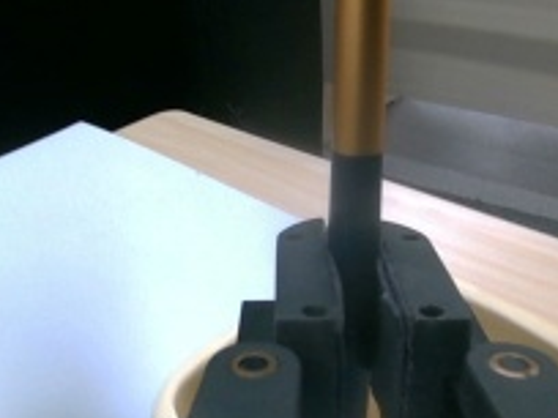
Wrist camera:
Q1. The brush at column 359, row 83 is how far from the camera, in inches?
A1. I'd say 3.3 inches.

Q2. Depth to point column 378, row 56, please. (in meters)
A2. About 0.083 meters.

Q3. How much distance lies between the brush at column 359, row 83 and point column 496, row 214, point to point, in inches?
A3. Somewhere around 60.7 inches.

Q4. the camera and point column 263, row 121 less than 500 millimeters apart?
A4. Nope.

